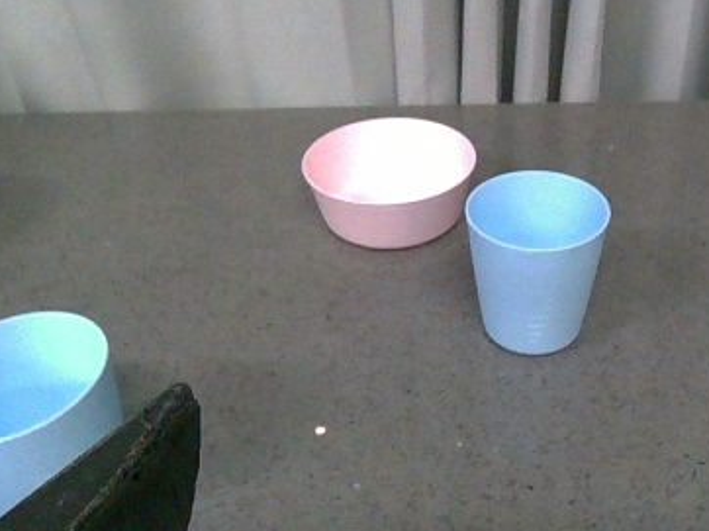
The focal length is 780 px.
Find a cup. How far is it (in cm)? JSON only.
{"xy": [535, 222], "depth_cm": 45.5}
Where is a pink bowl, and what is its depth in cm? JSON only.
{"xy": [390, 177], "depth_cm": 59.7}
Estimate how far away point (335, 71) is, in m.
0.709
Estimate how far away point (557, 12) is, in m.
0.690
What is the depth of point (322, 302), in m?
0.483
